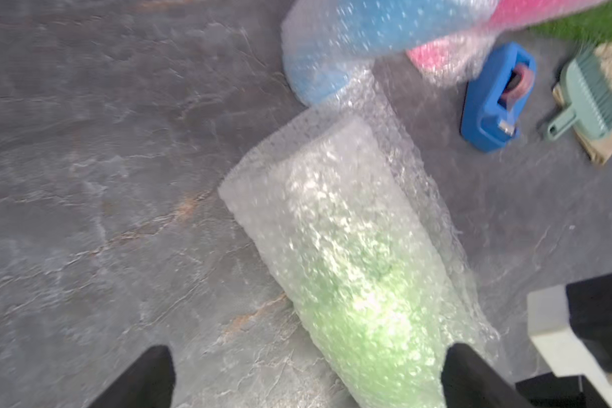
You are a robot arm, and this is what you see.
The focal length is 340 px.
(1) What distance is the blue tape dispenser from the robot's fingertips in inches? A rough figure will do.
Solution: about 16 inches
